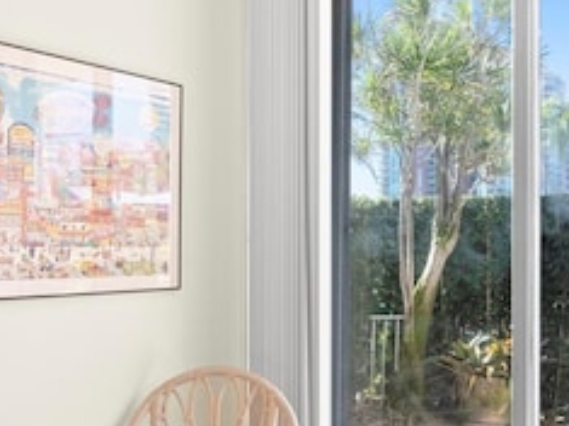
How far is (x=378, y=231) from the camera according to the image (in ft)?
8.40

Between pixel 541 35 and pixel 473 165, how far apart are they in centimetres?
43

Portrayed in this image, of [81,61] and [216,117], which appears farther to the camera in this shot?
[216,117]

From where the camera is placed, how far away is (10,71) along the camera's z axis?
218 centimetres

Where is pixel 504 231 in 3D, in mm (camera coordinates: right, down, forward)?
(662, 55, 2226)

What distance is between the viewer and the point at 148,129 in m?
2.54

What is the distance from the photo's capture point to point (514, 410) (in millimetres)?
2136

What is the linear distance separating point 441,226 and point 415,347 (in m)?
0.41

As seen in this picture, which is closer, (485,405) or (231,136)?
(485,405)

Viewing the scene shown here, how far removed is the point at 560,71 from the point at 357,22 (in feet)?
2.57

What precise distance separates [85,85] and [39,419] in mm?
984

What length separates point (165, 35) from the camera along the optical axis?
2.62 metres

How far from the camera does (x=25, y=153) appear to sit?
2.21 meters

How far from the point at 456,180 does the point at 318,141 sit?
0.50m

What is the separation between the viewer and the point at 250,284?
2762 mm

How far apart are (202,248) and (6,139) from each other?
796mm

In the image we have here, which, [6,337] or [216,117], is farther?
[216,117]

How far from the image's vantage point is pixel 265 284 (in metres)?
2.70

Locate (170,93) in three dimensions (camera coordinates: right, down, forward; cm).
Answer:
(-37, -39, 260)

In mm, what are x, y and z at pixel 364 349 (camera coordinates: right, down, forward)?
(281, 473, 2594)

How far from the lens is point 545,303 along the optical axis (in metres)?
2.12
